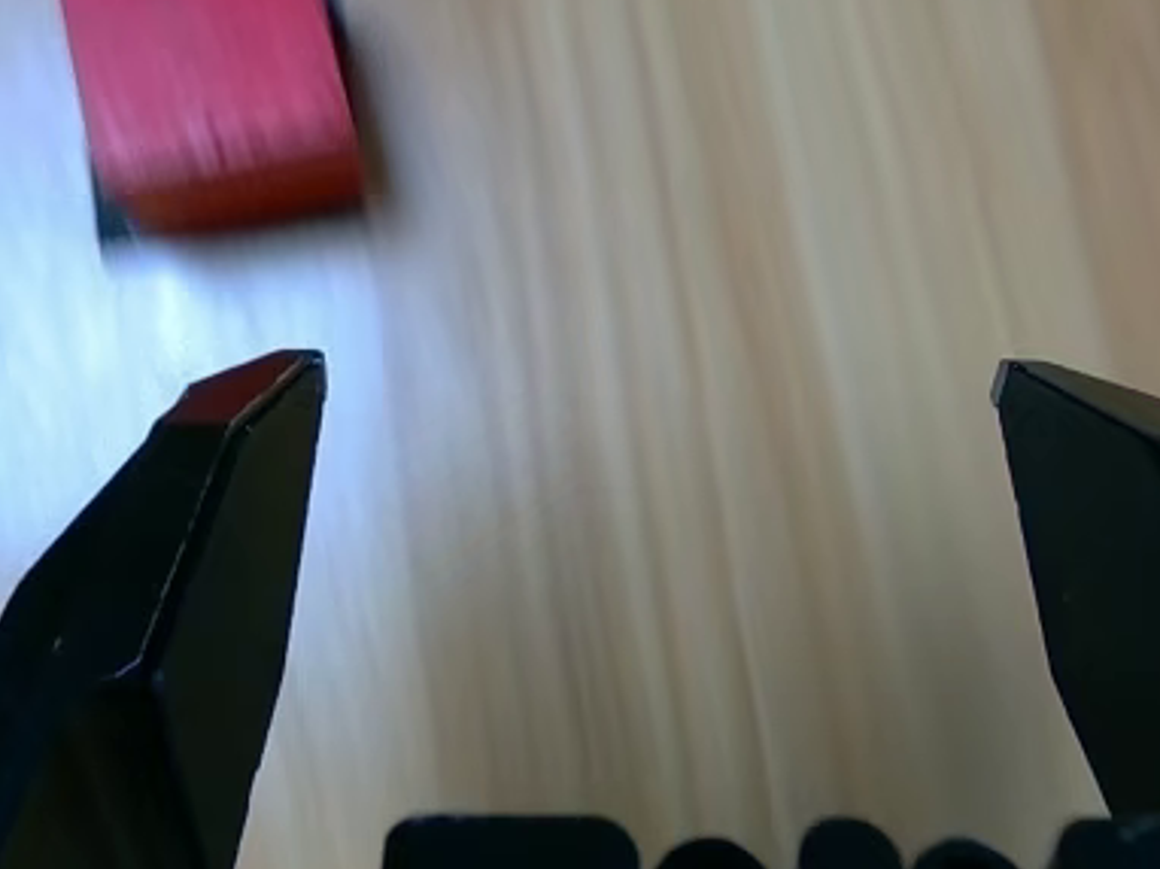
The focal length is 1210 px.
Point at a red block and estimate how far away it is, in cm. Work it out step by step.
Location: (195, 19)
Opposite edges: (79, 98), (336, 49)
Apparent size = √((336 − 79)² + (98 − 49)²) = 262 px
Physical size ≈ 3.9 cm
Distance = focal length × physical size / apparent size = 1210 × 3.9 / 262 = 18.0 cm
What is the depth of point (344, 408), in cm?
21.6
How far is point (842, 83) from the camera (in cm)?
23.7
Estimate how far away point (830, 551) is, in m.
0.219
